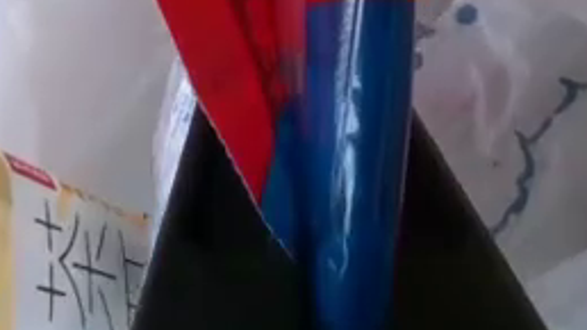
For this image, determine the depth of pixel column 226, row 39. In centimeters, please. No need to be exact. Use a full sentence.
The camera depth at pixel column 226, row 39 is 8 centimetres.
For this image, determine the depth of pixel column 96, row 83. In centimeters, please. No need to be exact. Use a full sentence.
The camera depth at pixel column 96, row 83 is 27 centimetres.
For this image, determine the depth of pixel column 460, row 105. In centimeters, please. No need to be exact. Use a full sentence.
The camera depth at pixel column 460, row 105 is 24 centimetres.
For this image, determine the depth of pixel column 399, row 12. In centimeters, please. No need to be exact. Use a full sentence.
The camera depth at pixel column 399, row 12 is 7 centimetres.
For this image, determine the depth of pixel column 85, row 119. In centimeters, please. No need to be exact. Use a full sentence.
The camera depth at pixel column 85, row 119 is 28 centimetres.
